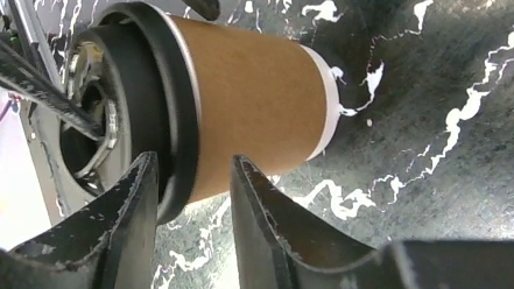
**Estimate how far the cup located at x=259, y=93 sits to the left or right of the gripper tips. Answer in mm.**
For the cup located at x=259, y=93: 25 mm to the right.

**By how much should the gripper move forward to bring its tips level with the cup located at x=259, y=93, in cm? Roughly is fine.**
3 cm forward.

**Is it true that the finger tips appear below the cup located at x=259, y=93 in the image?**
Yes.

